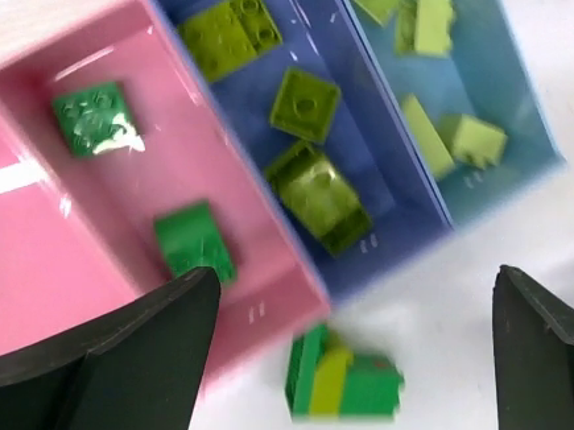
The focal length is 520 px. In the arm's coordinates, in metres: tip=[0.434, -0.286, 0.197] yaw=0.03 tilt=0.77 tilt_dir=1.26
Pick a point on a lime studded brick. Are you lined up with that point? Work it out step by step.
Lime studded brick: at (301, 176)
Where the gripper would land, going straight down: (278, 225)
Offset right in the image ≈ 0.017 m
Offset up in the image ≈ 0.021 m
Image right, in the arm's axes = (cos(yaw), sin(yaw)) = (cos(0.03), sin(0.03)) = (1.000, 0.030)
Image up, in the arm's axes = (-sin(yaw), cos(yaw)) = (-0.030, 1.000)
Move = offset right * image right + offset up * image up = 0.017 * (1.000, 0.030) + 0.021 * (-0.030, 1.000) = (0.016, 0.022) m
Goal = tip + move = (0.434, -0.286) + (0.016, 0.022) = (0.450, -0.264) m
Distance to move = sqrt(0.016^2 + 0.022^2) = 0.027 m
Lined up (within 0.02 m)? 0.027 >= 0.02, so no
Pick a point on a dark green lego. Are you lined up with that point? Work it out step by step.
Dark green lego: at (190, 239)
Where the gripper would land, going straight down: (278, 225)
Offset right in the image ≈ -0.040 m
Offset up in the image ≈ -0.015 m
Image right, in the arm's axes = (cos(yaw), sin(yaw)) = (cos(0.03), sin(0.03)) = (1.000, 0.030)
Image up, in the arm's axes = (-sin(yaw), cos(yaw)) = (-0.030, 1.000)
Move = offset right * image right + offset up * image up = -0.040 * (1.000, 0.030) + (-0.015) * (-0.030, 1.000) = (-0.040, -0.016) m
Goal = tip + move = (0.434, -0.286) + (-0.040, -0.016) = (0.394, -0.302) m
Distance to move = sqrt((-0.040)^2 + (-0.016)^2) = 0.043 m
Lined up (within 0.02 m)? 0.043 >= 0.02, so no
